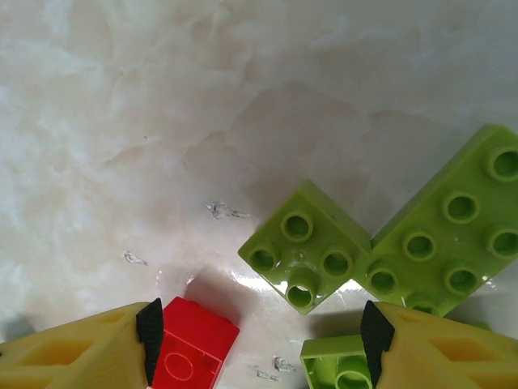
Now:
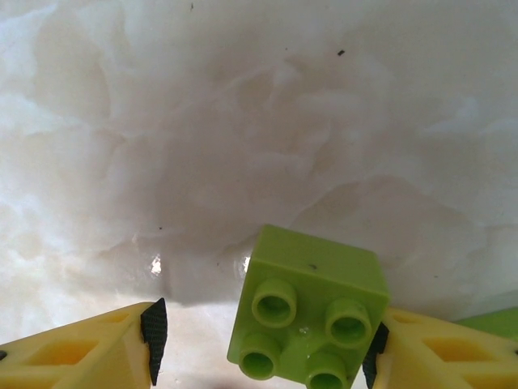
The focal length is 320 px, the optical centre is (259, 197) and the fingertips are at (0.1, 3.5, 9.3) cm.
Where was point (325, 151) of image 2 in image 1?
[250, 66]
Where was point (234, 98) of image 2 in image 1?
[189, 35]
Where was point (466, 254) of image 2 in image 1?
[359, 137]
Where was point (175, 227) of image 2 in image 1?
[155, 135]
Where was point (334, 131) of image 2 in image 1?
[254, 51]
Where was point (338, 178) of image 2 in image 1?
[260, 86]
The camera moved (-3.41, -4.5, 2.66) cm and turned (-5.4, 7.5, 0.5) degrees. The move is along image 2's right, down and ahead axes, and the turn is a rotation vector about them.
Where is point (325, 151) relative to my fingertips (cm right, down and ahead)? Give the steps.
In image 1: (250, 66)
Lens distortion: small
With the camera's turn undone = (250, 66) rotated by (5.4, -7.5, -0.5) degrees = (205, 28)
Shift in y = 28 − 151 = -123 px
Pixels from centre = 28 − 197 = -169 px
Depth = (focal length × move down − pixels from centre × move ahead) / shift = (320 × (-4.5) − (-169) × 2.66) / (-123) = (-1440 − (-449.54)) / (-123) = -990.46 / (-123) = 8.1 cm
Right of the camera = (x − centre x) × depth / focal length = (325 − 259) × 8.1 / 320 = 1.7 cm
Down from the camera = (y − centre y) × depth / focal length = (151 − 197) × 8.1 / 320 = -1.2 cm
Offset = (right, down, depth) − fingertips = (1.7, -1.2, 8.1) − (0.1, 3.5, 9.3) = (1.6, -4.7, -1.2) cm
Would closing now pinch that exact spot? no
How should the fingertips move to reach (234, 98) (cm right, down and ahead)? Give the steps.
In image 1: (189, 35)
Lens distortion: small
With the camera's turn undone = (189, 35) rotated by (5.4, -7.5, -0.5) degrees = (136, -12)
Shift in y = -12 − 98 = -110 px
Pixels from centre = -12 − 197 = -209 px
Depth = (focal length × move down − pixels from centre × move ahead) / shift = (320 × (-4.5) − (-209) × 2.66) / (-110) = (-1440 − (-555.94)) / (-110) = -884.06 / (-110) = 8.0 cm
Right of the camera = (x − centre x) × depth / focal length = (234 − 259) × 8.0 / 320 = -0.6 cm
Down from the camera = (y − centre y) × depth / focal length = (98 − 197) × 8.0 / 320 = -2.5 cm
Offset = (right, down, depth) − fingertips = (-0.6, -2.5, 8.0) − (0.1, 3.5, 9.3) = (-0.7, -6.0, -1.3) cm
Would closing now pinch that exact spot? no
